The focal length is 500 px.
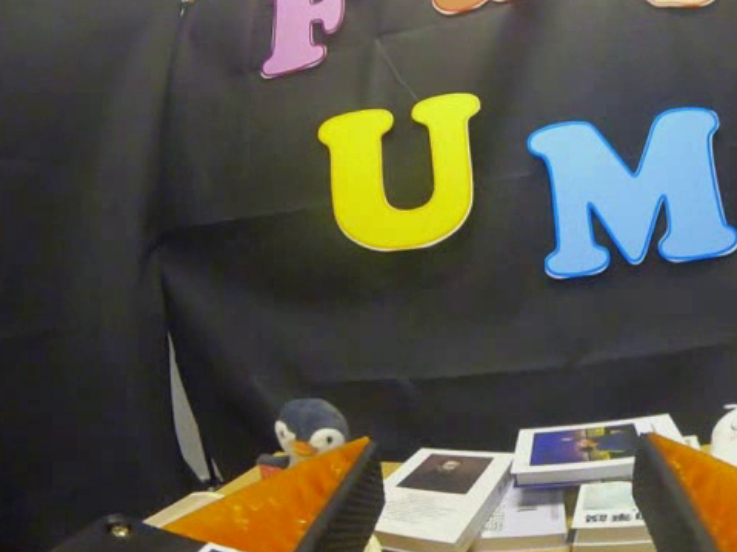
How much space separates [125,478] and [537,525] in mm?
945

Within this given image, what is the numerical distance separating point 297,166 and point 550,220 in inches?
22.12

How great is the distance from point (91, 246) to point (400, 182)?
2.375 ft

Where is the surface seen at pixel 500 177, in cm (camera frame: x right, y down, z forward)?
(24.3, -21.2, 90.4)

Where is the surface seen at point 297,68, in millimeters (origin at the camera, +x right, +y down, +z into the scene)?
(-194, -547, 1097)

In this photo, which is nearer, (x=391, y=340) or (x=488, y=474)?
(x=488, y=474)

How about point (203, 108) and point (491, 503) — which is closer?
point (491, 503)

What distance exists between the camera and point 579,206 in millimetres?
841

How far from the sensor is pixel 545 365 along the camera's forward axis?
0.886 meters

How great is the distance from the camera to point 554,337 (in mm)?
876

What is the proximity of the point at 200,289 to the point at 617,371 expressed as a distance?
0.960 meters

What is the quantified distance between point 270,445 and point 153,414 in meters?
0.309

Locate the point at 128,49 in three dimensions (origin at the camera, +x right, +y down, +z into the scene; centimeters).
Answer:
(-67.0, -62.7, 108.0)

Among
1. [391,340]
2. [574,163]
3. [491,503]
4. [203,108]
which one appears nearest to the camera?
[491,503]

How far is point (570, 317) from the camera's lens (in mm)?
861

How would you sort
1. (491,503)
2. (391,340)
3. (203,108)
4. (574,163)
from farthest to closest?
(203,108)
(391,340)
(574,163)
(491,503)

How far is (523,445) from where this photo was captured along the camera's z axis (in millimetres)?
685

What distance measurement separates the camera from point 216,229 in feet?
3.916

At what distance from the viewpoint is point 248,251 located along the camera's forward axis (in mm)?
1157

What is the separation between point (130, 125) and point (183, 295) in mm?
497

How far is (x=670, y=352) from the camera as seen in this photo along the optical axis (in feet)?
2.538

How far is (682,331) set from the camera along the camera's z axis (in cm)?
76.2

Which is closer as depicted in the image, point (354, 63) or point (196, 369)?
point (354, 63)
